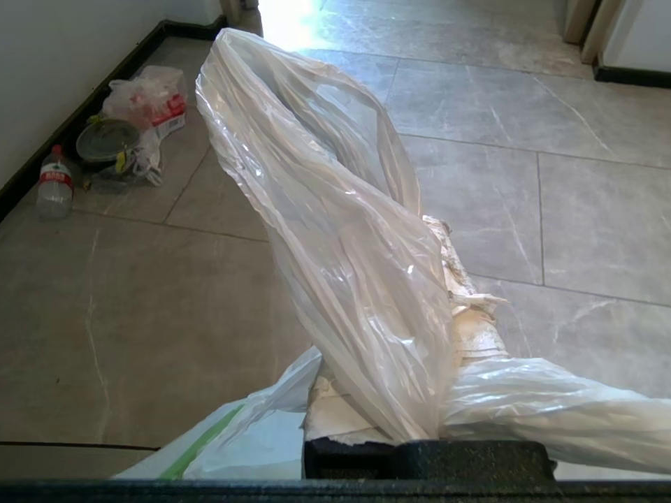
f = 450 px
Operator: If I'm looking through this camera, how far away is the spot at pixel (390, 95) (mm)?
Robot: 1283 mm.
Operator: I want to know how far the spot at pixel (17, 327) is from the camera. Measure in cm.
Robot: 87.6 cm.
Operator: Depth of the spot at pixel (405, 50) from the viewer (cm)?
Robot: 142.9 cm.
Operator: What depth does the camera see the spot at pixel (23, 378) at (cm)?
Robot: 81.2 cm.
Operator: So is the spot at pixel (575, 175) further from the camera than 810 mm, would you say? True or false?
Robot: True.
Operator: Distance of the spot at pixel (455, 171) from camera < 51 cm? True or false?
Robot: False.
